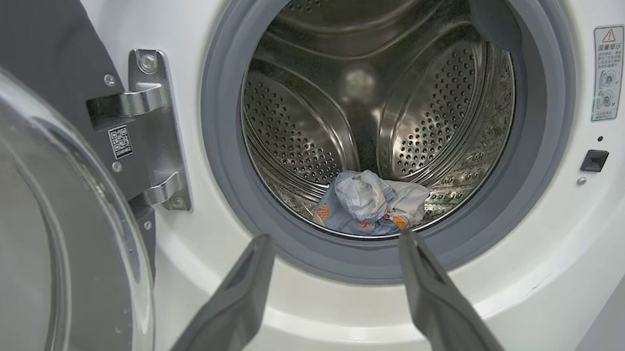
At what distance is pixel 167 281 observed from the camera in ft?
1.106

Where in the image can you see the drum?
(333, 88)

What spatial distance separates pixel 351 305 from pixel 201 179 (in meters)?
0.220

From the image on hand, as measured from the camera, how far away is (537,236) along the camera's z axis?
323 millimetres

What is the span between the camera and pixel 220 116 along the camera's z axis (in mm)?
280

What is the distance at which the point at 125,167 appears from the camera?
0.239m

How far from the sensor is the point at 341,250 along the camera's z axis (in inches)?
15.04

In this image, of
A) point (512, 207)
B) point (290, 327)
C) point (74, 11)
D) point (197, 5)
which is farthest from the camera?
point (290, 327)

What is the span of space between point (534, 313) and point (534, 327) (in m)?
0.027

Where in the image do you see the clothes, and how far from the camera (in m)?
(373, 203), 0.418 m

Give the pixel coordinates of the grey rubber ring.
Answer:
[229, 173]

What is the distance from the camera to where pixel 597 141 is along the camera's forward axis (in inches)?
10.87

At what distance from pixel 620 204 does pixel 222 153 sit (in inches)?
15.22

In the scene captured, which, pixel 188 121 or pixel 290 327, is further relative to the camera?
pixel 290 327

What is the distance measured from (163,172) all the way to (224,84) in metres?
0.096

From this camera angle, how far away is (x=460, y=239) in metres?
0.342

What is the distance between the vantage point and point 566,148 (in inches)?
11.15

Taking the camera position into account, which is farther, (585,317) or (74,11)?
(585,317)

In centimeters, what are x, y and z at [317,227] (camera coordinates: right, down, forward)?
(0.5, 6.8, 41.8)

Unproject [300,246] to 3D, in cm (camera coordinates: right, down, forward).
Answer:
(-1.3, 7.5, 34.4)
